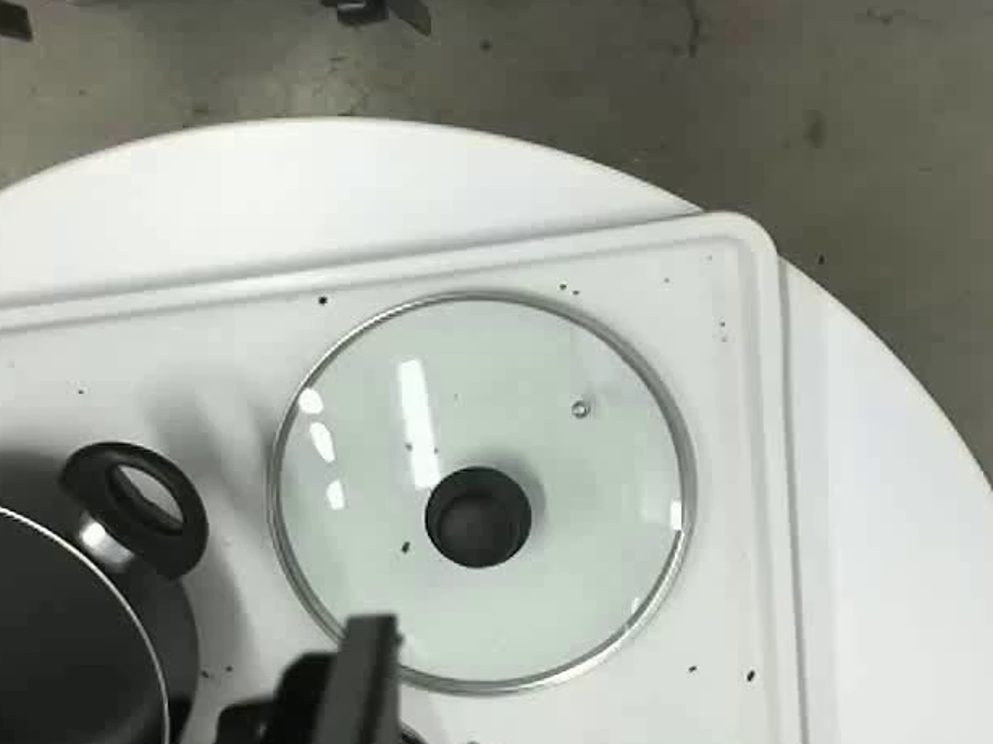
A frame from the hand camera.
- What's the actual width across the lid at pixel (481, 480)?
Options: 15.2 cm | 24.6 cm
- 24.6 cm
- What's the camera depth reading for the lid at pixel (481, 480)?
Options: 30.9 cm | 64.3 cm
- 64.3 cm
